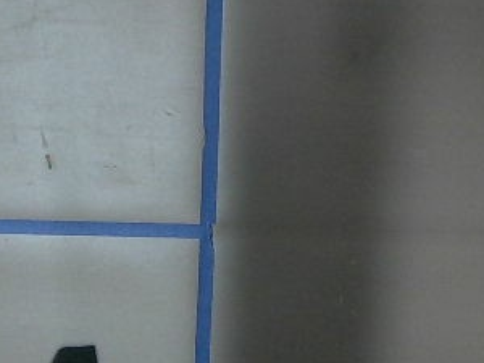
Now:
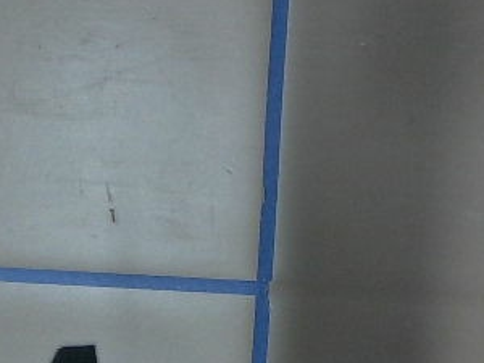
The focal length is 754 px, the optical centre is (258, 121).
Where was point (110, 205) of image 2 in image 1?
[45, 151]
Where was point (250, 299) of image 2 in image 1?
[194, 242]
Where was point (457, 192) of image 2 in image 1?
[402, 129]
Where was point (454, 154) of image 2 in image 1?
[398, 90]
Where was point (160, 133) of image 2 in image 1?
[95, 74]
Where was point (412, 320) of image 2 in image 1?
[358, 257]
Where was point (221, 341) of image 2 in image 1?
[166, 284]
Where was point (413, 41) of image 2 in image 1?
out of view
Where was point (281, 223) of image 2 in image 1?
[224, 165]
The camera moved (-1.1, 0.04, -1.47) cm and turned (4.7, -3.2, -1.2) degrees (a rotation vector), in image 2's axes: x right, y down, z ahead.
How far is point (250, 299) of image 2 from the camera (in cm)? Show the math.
In image 1: (194, 242)
Lens distortion: small
Without the rotation = (194, 242) rotated by (-4.7, 3.2, 1.2) degrees = (232, 305)
Shift in x = 232 − 250 = -18 px
Pixels from centre = 232 − 258 = -26 px
Depth = (focal length × move right − pixels from centre × move ahead) ÷ shift = (754 × (-1.1) − (-26) × (-1.47)) ÷ (-18) = (-829.4 − 38.22) ÷ (-18) = -867.62 ÷ (-18) = 48.2 cm
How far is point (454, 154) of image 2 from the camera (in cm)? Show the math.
In image 1: (398, 90)
Lens distortion: small
Without the rotation = (398, 90) rotated by (-4.7, 3.2, 1.2) degrees = (442, 155)
Shift in x = 442 − 454 = -12 px
Pixels from centre = 442 − 258 = 184 px
Depth = (focal length × move right − pixels from centre × move ahead) ÷ shift = (754 × (-1.1) − 184 × (-1.47)) ÷ (-12) = (-829.4 − (-270.48)) ÷ (-12) = -558.92 ÷ (-12) = 46.6 cm
